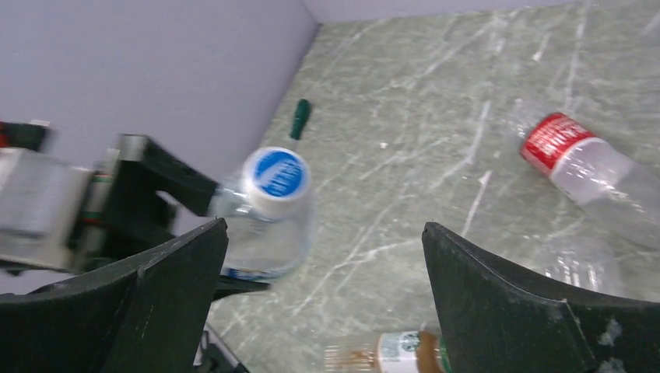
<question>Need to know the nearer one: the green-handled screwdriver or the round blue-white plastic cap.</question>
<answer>round blue-white plastic cap</answer>
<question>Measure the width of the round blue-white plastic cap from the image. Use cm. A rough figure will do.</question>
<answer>3</answer>
